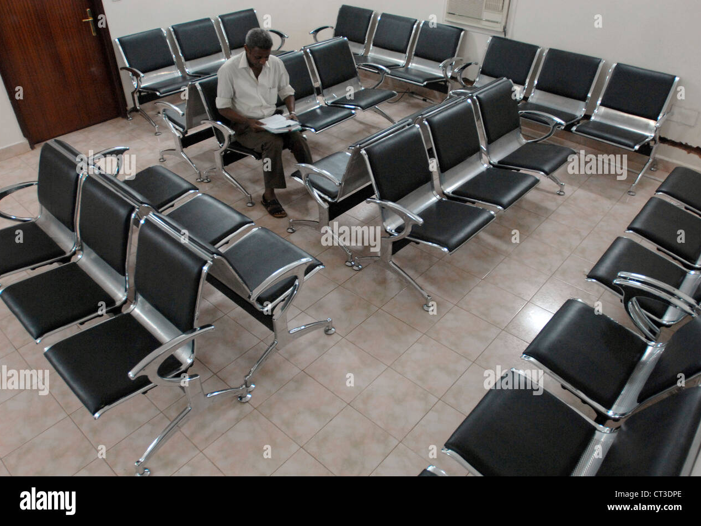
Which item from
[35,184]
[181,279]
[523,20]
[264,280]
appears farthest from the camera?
[523,20]

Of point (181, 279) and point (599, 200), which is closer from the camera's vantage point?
point (181, 279)

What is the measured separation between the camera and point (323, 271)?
12.1 feet

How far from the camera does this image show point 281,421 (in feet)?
8.84

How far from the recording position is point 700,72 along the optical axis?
14.5ft

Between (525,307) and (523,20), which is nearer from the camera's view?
(525,307)

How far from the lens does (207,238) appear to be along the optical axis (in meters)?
3.15

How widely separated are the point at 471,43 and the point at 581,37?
1202mm

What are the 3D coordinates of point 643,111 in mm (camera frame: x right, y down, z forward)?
(2648, -1369, 4655)

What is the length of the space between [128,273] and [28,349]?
929 millimetres

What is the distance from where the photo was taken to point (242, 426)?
105 inches

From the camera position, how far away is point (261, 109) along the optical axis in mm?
4340

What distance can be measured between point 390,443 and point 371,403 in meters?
0.26

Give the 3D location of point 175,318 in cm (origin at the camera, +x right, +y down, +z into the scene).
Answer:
(-82, 26, 241)

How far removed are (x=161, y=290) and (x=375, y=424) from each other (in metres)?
1.27

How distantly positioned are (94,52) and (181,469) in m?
4.75

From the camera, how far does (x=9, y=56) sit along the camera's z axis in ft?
15.8

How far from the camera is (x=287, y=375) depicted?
116 inches

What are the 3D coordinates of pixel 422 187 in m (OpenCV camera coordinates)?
(0.50, -0.53, 3.60)

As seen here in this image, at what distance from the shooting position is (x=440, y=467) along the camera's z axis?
2486 mm

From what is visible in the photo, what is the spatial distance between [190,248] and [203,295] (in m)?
1.28

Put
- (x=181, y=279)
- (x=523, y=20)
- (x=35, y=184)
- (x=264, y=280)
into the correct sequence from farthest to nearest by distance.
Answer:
1. (x=523, y=20)
2. (x=35, y=184)
3. (x=264, y=280)
4. (x=181, y=279)
